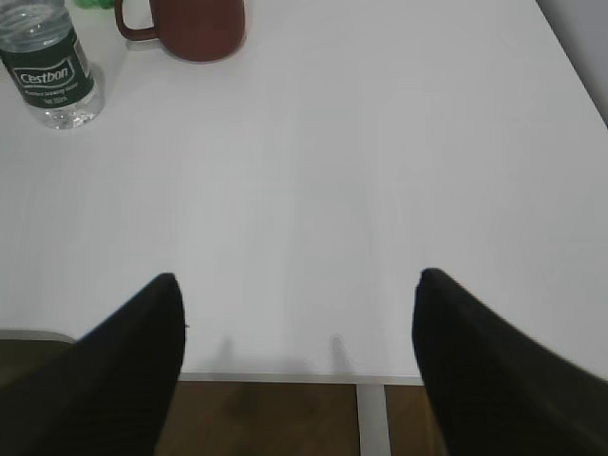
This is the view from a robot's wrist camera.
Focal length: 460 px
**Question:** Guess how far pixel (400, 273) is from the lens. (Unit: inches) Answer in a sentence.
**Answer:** I'd estimate 12.4 inches.

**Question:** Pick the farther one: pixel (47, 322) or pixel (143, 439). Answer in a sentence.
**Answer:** I'd go with pixel (47, 322).

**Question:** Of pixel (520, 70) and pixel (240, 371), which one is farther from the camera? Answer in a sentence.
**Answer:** Pixel (520, 70) lies farther out.

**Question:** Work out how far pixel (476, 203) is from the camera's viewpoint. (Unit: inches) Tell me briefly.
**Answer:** Around 13.7 inches.

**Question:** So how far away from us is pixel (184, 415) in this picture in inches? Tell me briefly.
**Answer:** About 10.4 inches.

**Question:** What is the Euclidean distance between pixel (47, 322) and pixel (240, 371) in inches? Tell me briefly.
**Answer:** Somewhere around 4.9 inches.

